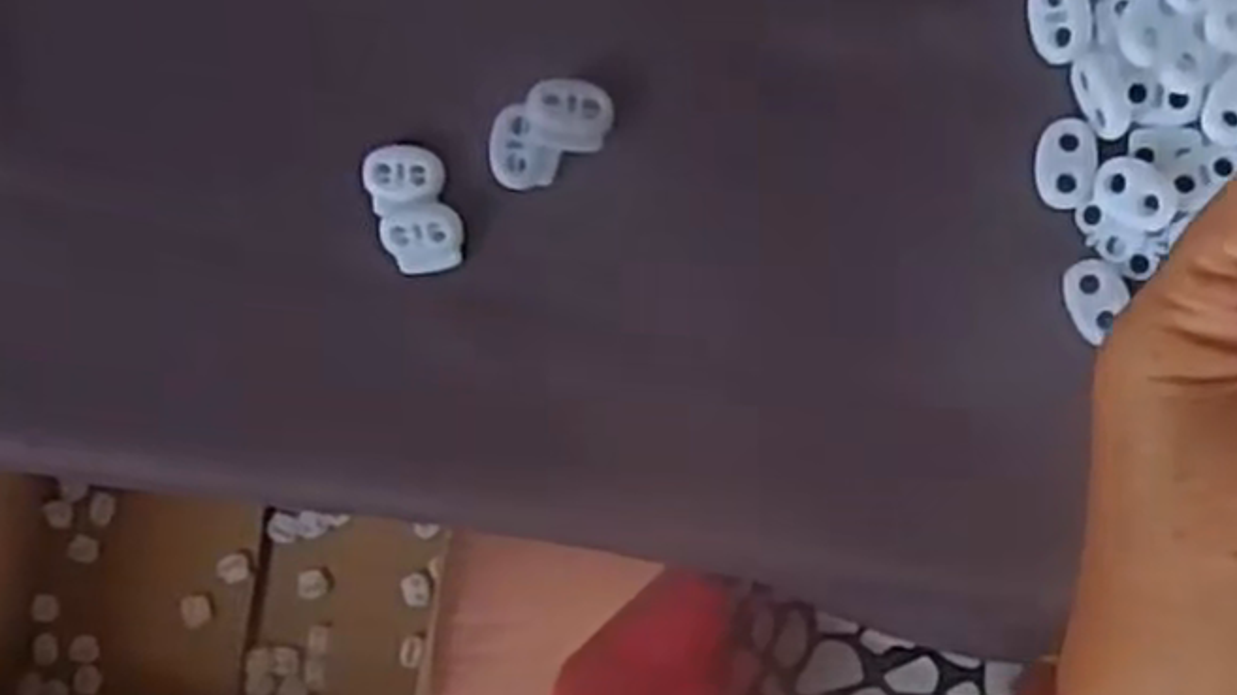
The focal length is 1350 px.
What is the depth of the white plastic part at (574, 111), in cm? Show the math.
Edges: (525, 114), (615, 114)
True span ≈ 2.4 cm
Span in pixels = 615 − 525 = 90 px
Depth = focal length × true span ÷ span in pixels = 1350 × 2.4 ÷ 90 = 36.0 cm
